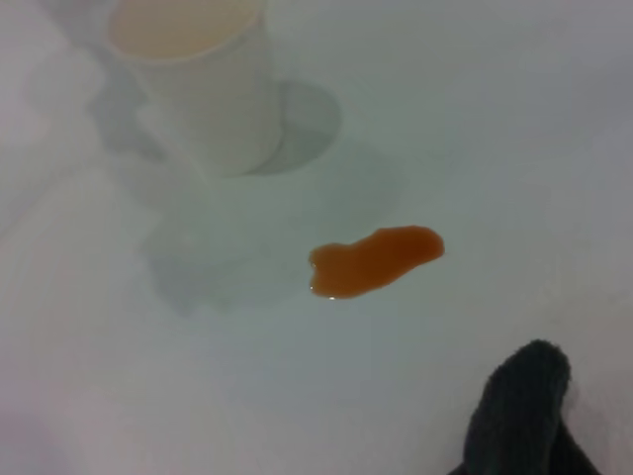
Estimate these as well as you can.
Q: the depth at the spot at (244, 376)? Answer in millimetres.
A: ~252 millimetres
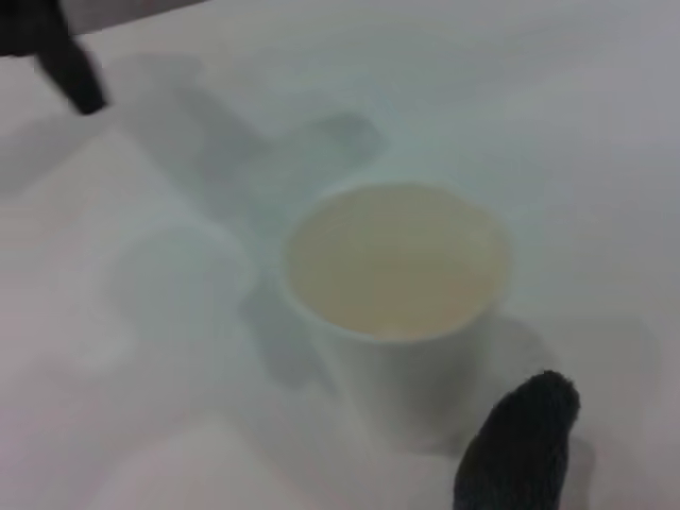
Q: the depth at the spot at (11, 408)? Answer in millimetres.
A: ~284 millimetres
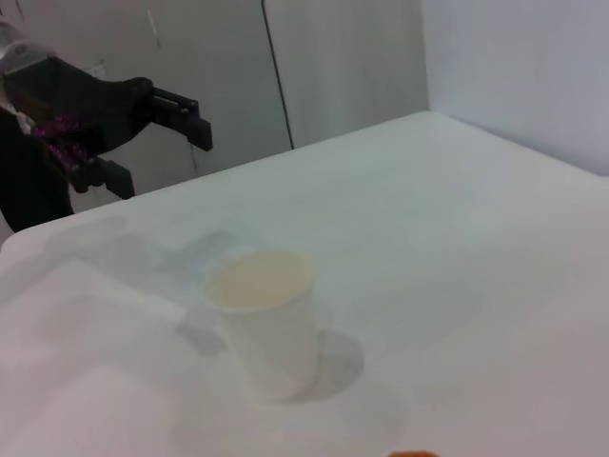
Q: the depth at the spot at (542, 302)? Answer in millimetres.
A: ~435 millimetres
